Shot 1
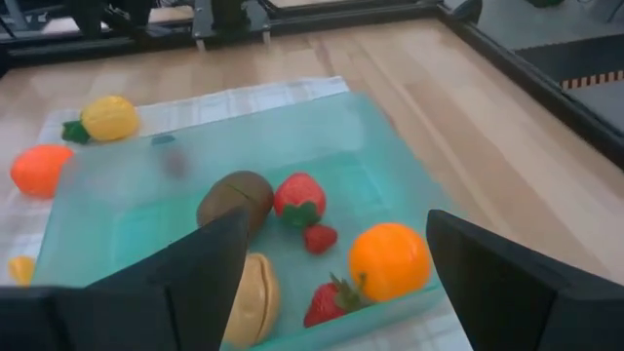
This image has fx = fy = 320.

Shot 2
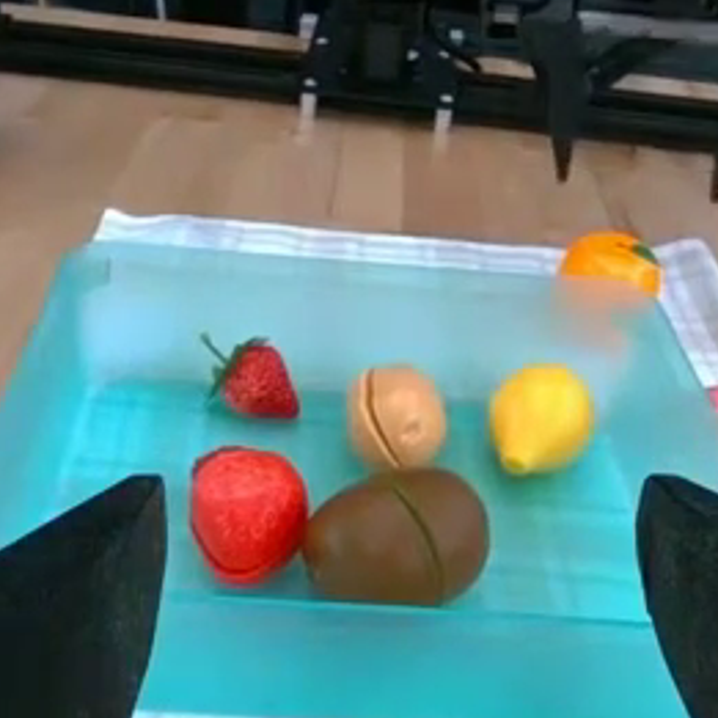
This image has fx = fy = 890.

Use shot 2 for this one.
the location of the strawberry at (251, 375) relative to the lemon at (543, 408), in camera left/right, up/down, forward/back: 5 inches left, 1 inch up and 1 inch forward
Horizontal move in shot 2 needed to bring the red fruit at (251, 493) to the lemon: right.
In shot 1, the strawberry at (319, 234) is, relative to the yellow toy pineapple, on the right.
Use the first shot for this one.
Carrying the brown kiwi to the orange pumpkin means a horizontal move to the left in the frame.
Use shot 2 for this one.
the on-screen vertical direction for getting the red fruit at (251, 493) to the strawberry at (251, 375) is up
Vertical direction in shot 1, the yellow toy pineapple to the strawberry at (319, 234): down.
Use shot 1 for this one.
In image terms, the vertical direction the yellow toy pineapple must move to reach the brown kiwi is down.
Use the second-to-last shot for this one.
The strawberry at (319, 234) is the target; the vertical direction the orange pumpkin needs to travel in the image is down.
